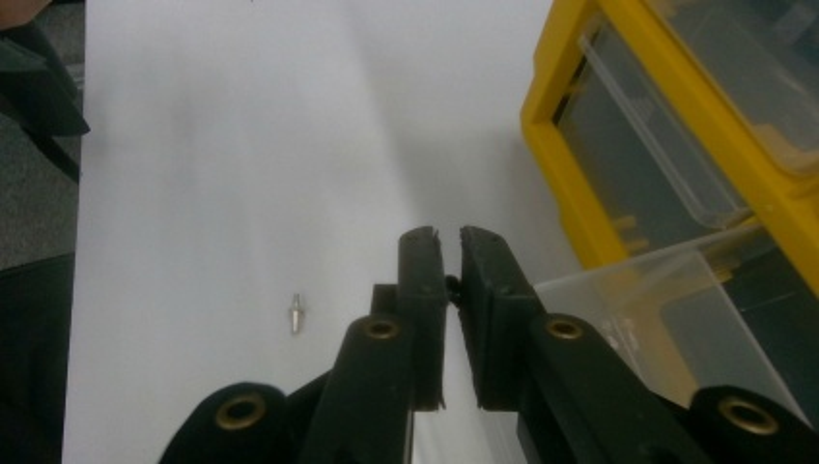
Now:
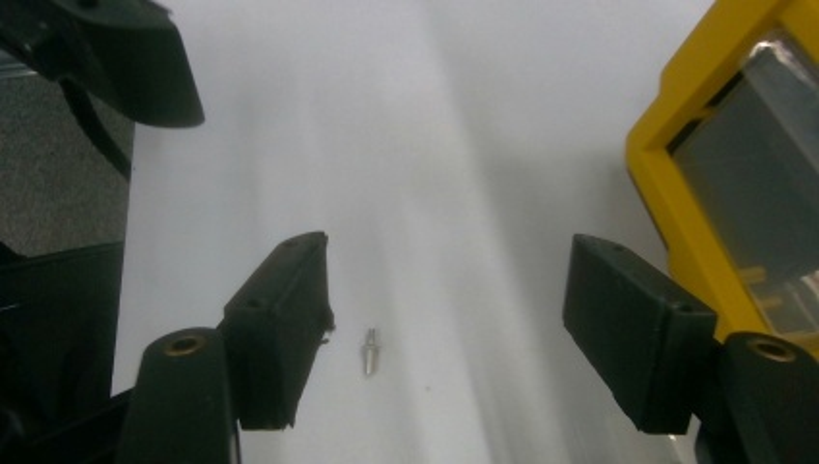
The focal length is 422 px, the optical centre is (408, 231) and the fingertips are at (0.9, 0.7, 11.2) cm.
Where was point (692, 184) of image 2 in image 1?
[573, 150]
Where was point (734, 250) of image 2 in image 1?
[610, 203]
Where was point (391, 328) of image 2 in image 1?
[314, 292]
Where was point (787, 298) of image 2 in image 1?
[652, 240]
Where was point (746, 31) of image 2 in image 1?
[577, 16]
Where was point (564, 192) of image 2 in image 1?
[471, 168]
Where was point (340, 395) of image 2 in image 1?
[270, 352]
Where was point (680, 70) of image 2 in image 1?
[544, 53]
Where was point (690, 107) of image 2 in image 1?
[558, 84]
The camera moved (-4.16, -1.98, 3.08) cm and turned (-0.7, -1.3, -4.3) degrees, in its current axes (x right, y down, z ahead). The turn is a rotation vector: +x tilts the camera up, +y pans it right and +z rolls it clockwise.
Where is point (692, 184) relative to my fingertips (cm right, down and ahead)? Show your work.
Same point in image 1: (573, 150)
Lens distortion: small
With the camera's turn undone = (573, 150) rotated by (0.7, 1.3, 4.3) degrees = (590, 157)
Parallax in x = 590 − 692 = -102 px
Pixels from centre = 590 − 408 = 182 px
Depth = (focal length × move right − pixels from centre × move ahead) ÷ parallax = (422 × (-4.16) − 182 × 3.08) ÷ (-102) = (-1755.52 − 560.56) ÷ (-102) = -2316.08 ÷ (-102) = 22.7 cm
Right of the camera = (x − centre x) × depth ÷ focal length = (692 − 408) × 22.7 ÷ 422 = 15.3 cm
Down from the camera = (y − centre y) × depth ÷ focal length = (184 − 231) × 22.7 ÷ 422 = -2.5 cm
Offset = (right, down, depth) − fingertips = (15.3, -2.5, 22.7) − (0.9, 0.7, 11.2) = (14.4, -3.2, 11.5) cm
Between the fingers? no
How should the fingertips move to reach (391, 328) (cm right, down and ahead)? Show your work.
Same point in image 1: (314, 292)
Lens distortion: small
With the camera's turn undone = (314, 292) rotated by (0.7, 1.3, 4.3) degrees = (320, 280)
Parallax in x = 320 − 391 = -71 px
Pixels from centre = 320 − 408 = -88 px
Depth = (focal length × move right − pixels from centre × move ahead) ÷ parallax = (422 × (-4.16) − (-88) × 3.08) ÷ (-71) = (-1755.52 − (-271.04)) ÷ (-71) = -1484.48 ÷ (-71) = 20.9 cm
Right of the camera = (x − centre x) × depth ÷ focal length = (391 − 408) × 20.9 ÷ 422 = -0.8 cm
Down from the camera = (y − centre y) × depth ÷ focal length = (328 − 231) × 20.9 ÷ 422 = 4.8 cm
Offset = (right, down, depth) − fingertips = (-0.8, 4.8, 20.9) − (0.9, 0.7, 11.2) = (-1.7, 4.1, 9.7) cm
Between the fingers? no
